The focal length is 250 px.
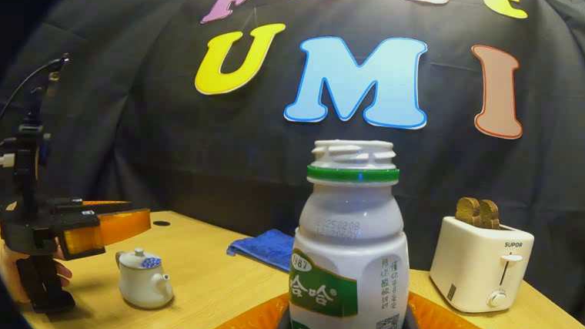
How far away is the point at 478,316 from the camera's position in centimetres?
23.7

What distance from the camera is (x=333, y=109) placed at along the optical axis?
23.20 inches

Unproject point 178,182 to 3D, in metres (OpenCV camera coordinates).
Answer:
(-0.395, 0.058, 0.784)

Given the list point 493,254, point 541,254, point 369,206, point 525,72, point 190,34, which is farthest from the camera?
point 190,34

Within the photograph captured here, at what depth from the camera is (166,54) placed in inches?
33.92

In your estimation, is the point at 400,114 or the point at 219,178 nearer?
the point at 400,114

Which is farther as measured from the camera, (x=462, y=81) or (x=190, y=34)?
(x=190, y=34)

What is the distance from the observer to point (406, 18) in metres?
0.562

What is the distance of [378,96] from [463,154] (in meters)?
0.259

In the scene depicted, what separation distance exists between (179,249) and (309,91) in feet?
1.779

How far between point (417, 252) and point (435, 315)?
0.484m

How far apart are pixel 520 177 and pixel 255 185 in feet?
2.279

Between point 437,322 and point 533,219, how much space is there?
0.595m

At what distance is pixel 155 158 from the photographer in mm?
801

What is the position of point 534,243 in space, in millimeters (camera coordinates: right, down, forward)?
(584, 209, 351)

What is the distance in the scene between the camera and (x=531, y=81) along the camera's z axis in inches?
15.63

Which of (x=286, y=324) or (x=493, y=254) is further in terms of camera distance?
(x=493, y=254)

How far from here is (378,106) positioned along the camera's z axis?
0.548 meters

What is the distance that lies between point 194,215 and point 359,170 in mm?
782

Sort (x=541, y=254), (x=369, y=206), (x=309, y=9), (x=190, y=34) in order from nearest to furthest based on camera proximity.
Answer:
1. (x=369, y=206)
2. (x=541, y=254)
3. (x=309, y=9)
4. (x=190, y=34)

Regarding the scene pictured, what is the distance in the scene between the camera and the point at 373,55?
0.572 m

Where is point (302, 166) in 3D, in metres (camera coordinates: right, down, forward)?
(0.025, 0.006, 0.609)

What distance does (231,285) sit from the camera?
375mm
